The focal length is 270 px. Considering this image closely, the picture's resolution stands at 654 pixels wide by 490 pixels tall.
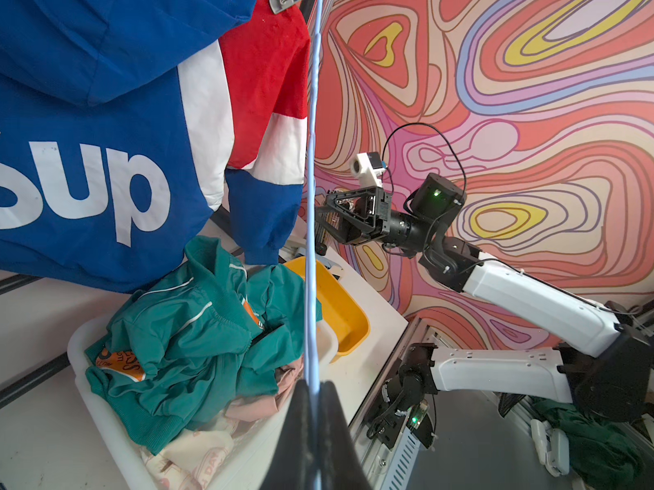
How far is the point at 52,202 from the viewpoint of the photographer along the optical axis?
1.004 ft

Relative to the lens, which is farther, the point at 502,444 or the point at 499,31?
the point at 502,444

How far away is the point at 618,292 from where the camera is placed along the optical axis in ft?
2.051

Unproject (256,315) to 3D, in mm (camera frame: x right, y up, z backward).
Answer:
(-121, -112, -463)

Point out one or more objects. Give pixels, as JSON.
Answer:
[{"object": "blue hanger", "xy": [311, 170]}]

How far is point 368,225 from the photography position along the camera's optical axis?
418mm

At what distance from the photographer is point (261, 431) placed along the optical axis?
1.195 ft

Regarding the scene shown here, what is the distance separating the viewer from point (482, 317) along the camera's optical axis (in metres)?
0.784

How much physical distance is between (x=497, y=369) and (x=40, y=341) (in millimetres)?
729

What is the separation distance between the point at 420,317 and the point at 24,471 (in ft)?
2.855

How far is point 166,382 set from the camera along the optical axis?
354 millimetres

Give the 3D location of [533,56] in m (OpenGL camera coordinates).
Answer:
(0.419, 0.361, -0.583)

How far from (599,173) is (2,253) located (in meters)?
0.989

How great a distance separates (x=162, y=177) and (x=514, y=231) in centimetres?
74.8

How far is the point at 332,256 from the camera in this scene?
0.873 meters

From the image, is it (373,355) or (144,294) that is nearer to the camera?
(144,294)

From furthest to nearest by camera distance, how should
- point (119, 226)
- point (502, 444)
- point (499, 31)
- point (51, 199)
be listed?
point (502, 444), point (499, 31), point (119, 226), point (51, 199)

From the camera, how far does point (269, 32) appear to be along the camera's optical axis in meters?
0.264
